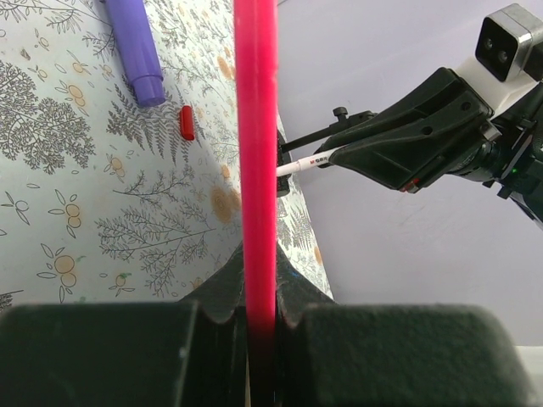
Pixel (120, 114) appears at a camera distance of 28.6 cm.
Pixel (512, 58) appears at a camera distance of 24.3 cm.
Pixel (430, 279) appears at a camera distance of 69.1 cm.
